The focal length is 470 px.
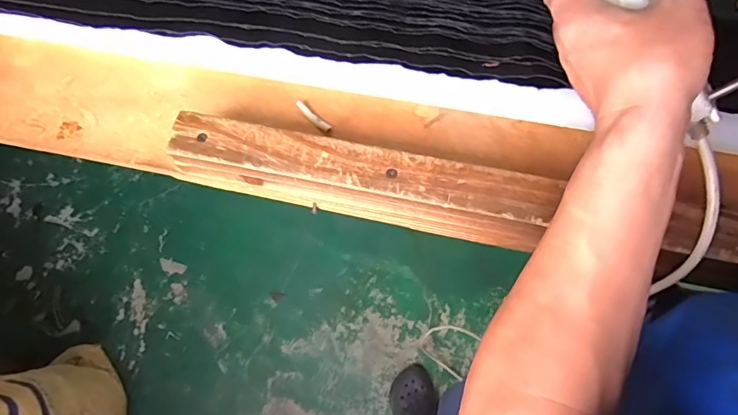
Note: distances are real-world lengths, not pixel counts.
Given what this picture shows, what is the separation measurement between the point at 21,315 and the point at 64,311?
12.2 centimetres

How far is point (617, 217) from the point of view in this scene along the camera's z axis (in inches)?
9.53

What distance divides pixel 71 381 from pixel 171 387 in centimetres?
28.3

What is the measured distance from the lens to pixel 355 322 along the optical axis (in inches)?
52.05

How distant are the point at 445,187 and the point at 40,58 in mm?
395

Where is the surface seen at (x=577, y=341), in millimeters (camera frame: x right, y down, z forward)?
(104, 67, 235)

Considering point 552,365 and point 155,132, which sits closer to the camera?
point 552,365

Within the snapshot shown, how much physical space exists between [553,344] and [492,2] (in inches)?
10.44

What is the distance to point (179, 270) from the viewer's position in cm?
139.5

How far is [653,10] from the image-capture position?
252 mm

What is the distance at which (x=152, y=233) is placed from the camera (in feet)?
4.663

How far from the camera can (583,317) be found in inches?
9.39

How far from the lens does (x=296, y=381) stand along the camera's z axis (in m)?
1.266

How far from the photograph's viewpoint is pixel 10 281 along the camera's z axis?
1406mm

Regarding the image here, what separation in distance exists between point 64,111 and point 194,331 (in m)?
1.049

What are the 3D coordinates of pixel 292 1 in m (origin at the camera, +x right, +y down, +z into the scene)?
(-0.063, -0.168, 0.386)

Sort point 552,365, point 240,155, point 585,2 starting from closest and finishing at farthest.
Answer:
point 552,365 < point 585,2 < point 240,155

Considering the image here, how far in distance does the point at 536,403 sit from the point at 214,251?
1.289 m

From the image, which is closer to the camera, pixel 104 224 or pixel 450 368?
pixel 450 368

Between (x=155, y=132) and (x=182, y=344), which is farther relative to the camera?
(x=182, y=344)

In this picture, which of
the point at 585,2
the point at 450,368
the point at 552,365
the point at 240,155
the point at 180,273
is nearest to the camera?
the point at 552,365

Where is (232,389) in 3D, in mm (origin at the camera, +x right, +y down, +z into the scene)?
(-359, 478, 1236)

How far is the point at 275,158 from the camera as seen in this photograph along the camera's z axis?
35.9 centimetres
